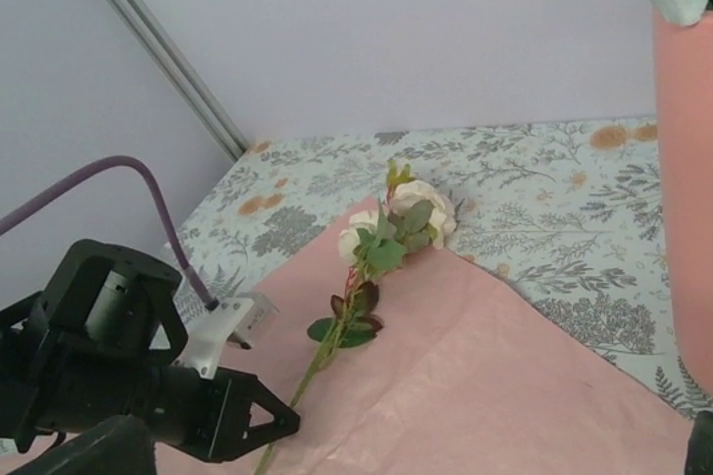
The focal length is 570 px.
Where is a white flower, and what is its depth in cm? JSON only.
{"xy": [364, 220], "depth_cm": 58.5}
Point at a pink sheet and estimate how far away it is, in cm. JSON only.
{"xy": [481, 444], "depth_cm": 42.6}
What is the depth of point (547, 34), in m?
0.593
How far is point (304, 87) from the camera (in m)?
0.815
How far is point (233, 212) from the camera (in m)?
0.829
